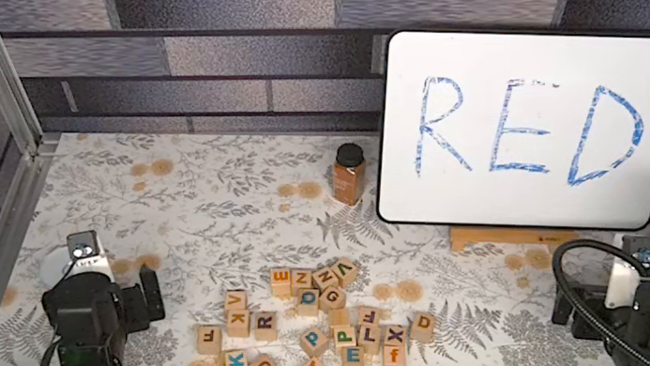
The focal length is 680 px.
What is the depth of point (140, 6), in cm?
107.2
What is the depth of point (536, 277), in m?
1.06
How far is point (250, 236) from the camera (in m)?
1.10
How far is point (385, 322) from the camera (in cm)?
99.4
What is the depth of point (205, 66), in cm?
116.5
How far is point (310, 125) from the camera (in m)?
1.27
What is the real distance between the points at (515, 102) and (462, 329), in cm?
33.5
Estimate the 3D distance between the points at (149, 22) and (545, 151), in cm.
64.7
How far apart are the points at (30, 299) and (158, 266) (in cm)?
19.3
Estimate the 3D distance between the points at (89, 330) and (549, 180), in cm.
67.2
